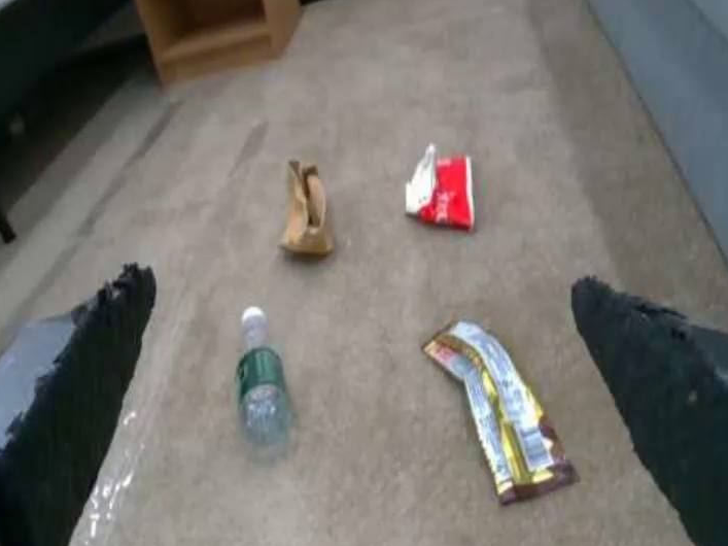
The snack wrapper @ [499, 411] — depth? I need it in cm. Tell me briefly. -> The snack wrapper @ [499, 411] has a depth from the camera of 52.4 cm.
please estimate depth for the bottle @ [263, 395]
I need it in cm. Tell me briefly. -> Looking through the camera, the bottle @ [263, 395] is about 54.8 cm away.
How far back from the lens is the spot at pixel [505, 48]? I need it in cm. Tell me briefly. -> In this image, the depth of the spot at pixel [505, 48] is roughly 116.3 cm.
